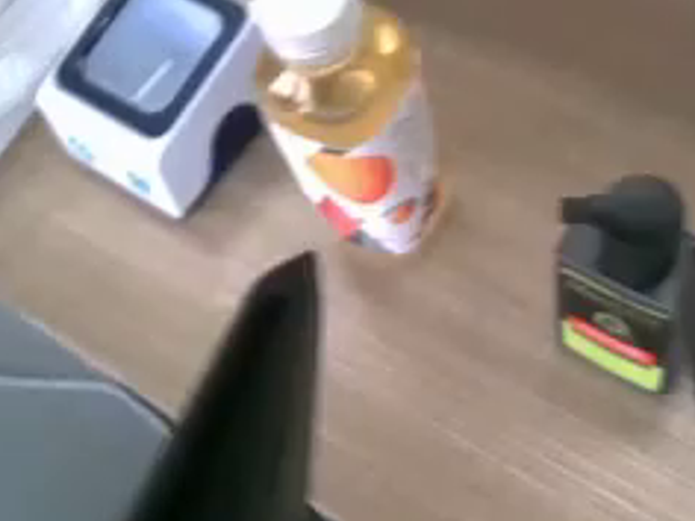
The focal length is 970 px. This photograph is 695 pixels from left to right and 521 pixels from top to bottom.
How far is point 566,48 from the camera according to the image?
0.578 m

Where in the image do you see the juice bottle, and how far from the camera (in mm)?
(351, 116), 399 mm

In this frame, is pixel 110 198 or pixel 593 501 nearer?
pixel 593 501

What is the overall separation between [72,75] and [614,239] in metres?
0.327

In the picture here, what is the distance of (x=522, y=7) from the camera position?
60.2 centimetres

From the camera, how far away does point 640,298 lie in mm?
365

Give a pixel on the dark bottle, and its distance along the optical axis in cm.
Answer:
[616,292], 37.1 cm

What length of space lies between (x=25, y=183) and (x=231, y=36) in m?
0.170

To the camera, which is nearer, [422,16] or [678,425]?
[678,425]

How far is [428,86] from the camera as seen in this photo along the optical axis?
582 millimetres

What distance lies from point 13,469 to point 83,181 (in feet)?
2.921

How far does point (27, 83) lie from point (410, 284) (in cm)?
25.8

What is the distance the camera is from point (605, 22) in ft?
1.916

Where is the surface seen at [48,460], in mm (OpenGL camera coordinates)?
(-408, -279, -1356)

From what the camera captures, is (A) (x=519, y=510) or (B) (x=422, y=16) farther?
(B) (x=422, y=16)

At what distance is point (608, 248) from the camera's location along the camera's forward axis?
36.9 centimetres

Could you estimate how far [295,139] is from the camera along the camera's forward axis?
0.409 m

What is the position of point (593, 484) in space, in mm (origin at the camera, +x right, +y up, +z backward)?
(118, -107, -448)

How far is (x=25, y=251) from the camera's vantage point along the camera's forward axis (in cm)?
58.6
